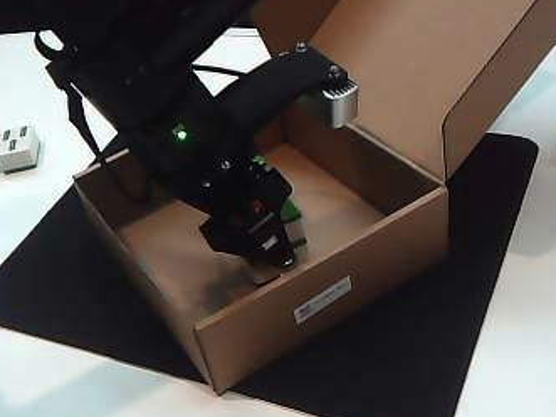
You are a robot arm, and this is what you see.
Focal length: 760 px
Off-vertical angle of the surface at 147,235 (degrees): 89
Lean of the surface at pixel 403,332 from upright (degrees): 89
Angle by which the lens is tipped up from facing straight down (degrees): 50
